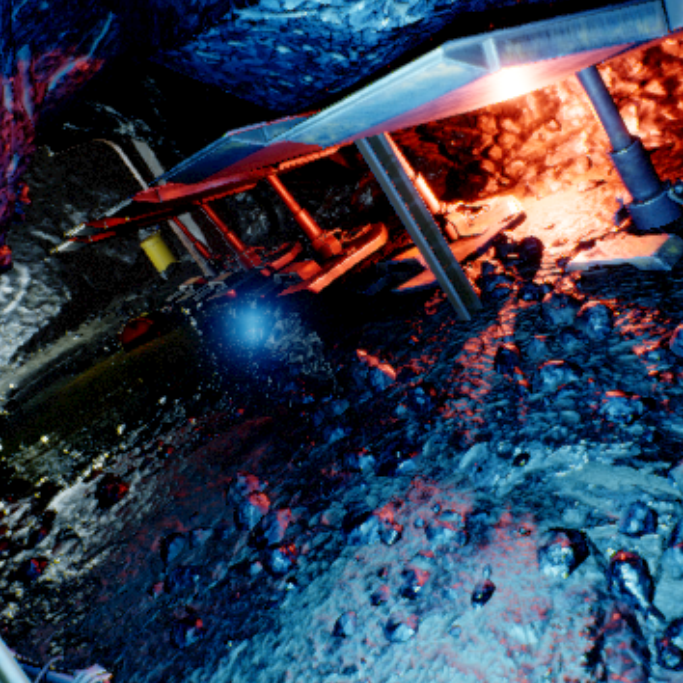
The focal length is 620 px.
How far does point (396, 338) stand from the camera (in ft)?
18.8

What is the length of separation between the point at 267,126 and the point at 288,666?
3.73m

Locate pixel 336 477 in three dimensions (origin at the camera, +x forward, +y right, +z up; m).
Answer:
(4.29, -0.02, -0.91)

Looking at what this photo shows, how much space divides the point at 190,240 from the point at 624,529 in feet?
37.9

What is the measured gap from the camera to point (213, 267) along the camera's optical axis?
521 inches

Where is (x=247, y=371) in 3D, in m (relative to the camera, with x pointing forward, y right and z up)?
(7.46, -1.10, -0.32)

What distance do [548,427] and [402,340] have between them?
2.20 metres

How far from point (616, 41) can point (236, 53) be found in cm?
206

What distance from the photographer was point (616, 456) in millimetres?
3191

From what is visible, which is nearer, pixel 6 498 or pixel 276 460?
pixel 276 460

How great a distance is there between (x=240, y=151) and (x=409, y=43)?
2539 mm

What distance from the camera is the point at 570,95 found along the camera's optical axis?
276 inches

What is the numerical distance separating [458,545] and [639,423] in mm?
1167

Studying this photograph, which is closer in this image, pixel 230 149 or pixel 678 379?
pixel 678 379

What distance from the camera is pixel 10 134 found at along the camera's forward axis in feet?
10.8

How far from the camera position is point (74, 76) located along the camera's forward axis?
12.5 ft

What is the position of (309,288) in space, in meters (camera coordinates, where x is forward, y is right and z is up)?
(8.34, -0.41, 0.75)

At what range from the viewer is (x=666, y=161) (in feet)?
19.5

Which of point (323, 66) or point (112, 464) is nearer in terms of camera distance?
point (323, 66)

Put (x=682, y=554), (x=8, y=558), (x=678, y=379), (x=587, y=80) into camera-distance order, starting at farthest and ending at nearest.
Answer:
(x=8, y=558)
(x=587, y=80)
(x=678, y=379)
(x=682, y=554)

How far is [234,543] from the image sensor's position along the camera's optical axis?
4.25 meters

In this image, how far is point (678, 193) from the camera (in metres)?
4.62

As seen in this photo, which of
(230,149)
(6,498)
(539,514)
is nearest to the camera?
(539,514)
